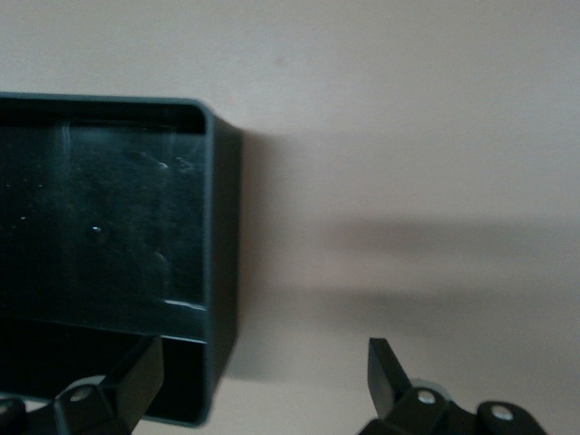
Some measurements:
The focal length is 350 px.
Input: the camera and pixel 322,353 less than 20 cm apart?
A. No B. Yes
Output: A
Input: between pixel 174,381 and pixel 76,252 which is further from camera
A. pixel 174,381 B. pixel 76,252
Output: B
Input: Is it the case that pixel 543,208 is closer to the camera than pixel 213,275?
A. No B. Yes
Output: A
Input: Pixel 112,326 — depth?
A. 36.0 cm B. 23.8 cm
Output: A
